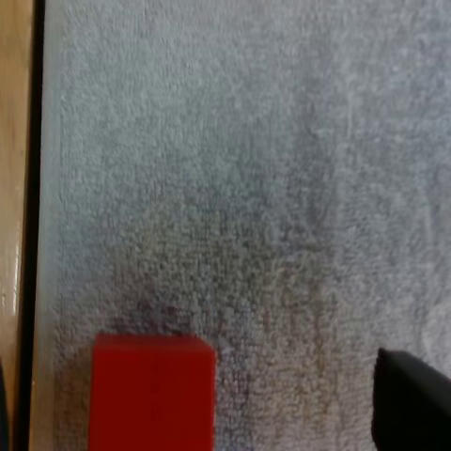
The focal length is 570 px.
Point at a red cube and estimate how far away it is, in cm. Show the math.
Location: (153, 382)
Edge pixels: (91, 392), (213, 395)
Size in pixels = √((213 - 91)² + (395 - 392)²) = 122 px
Actual size ≈ 3.3 cm
Depth = focal length · actual size / size in pixels = 570 · 3.3 / 122 = 15.4 cm
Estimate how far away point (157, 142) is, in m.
0.215
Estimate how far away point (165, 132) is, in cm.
21.6
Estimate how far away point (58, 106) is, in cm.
21.4
